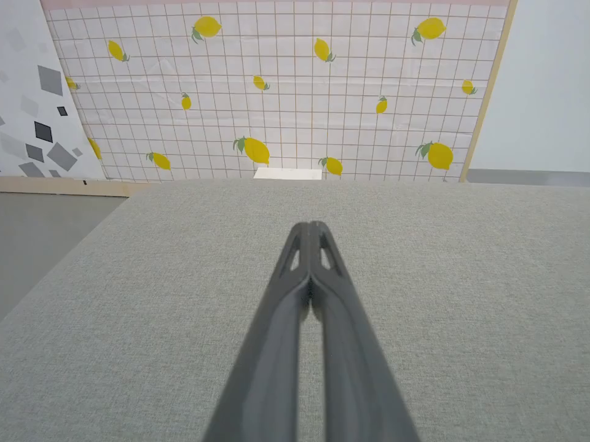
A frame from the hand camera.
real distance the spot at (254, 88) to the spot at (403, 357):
82 cm.
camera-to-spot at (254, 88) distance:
86 cm.
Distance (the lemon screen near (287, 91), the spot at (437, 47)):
42 cm.
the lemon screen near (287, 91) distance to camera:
86 cm.
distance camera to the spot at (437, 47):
76 cm.
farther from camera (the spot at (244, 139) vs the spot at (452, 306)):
The spot at (244, 139).
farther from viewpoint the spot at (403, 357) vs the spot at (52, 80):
The spot at (52, 80).
